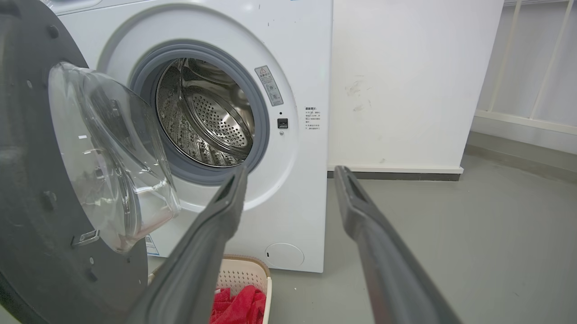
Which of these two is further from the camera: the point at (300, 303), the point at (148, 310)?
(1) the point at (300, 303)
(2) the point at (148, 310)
1
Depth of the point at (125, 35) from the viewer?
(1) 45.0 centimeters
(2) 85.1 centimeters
1
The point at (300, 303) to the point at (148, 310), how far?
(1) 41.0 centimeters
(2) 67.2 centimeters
2
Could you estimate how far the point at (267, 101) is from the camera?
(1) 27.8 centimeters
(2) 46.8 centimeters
2
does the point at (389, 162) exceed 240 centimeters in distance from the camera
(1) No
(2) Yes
1
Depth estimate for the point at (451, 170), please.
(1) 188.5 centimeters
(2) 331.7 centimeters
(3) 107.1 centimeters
3
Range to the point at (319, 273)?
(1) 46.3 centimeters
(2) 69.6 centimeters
2
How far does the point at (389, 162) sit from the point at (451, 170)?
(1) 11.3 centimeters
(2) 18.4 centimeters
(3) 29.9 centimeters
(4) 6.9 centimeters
3
